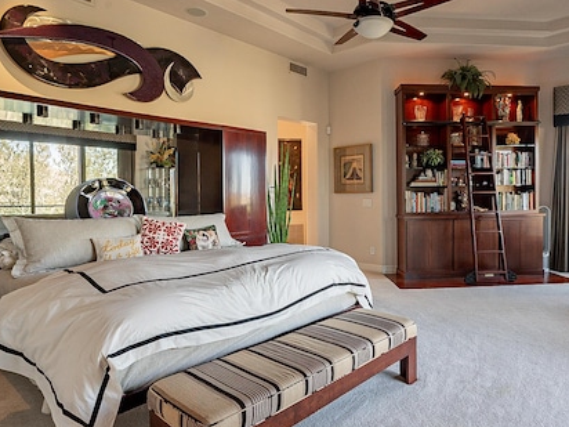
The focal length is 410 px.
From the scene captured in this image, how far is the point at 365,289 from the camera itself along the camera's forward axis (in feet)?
10.4

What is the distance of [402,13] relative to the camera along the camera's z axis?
3062mm

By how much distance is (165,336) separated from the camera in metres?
1.99

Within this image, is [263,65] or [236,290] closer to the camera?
[236,290]

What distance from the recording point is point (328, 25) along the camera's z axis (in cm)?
549

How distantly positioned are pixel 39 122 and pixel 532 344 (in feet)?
14.4

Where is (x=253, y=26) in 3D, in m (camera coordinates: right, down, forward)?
(-0.35, -2.22, 4.89)

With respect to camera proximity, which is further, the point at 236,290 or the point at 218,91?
the point at 218,91

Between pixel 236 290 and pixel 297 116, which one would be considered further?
pixel 297 116

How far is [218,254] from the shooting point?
9.87ft

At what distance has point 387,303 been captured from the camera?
4.29m

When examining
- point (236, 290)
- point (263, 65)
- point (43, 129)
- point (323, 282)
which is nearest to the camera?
point (236, 290)

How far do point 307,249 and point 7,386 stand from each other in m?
2.13

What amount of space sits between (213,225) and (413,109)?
3422 millimetres

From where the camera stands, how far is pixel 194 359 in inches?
84.5

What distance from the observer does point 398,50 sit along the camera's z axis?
551 centimetres

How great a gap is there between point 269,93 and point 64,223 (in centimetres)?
333

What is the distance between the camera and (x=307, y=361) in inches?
75.1

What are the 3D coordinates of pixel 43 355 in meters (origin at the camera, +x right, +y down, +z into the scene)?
(-1.13, 0.68, 2.12)

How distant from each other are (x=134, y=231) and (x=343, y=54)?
379 cm

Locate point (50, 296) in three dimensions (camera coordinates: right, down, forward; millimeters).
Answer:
(-1211, 433, 2319)

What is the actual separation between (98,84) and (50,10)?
694mm

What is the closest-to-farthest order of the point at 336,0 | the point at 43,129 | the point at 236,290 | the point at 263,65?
the point at 236,290 → the point at 43,129 → the point at 336,0 → the point at 263,65
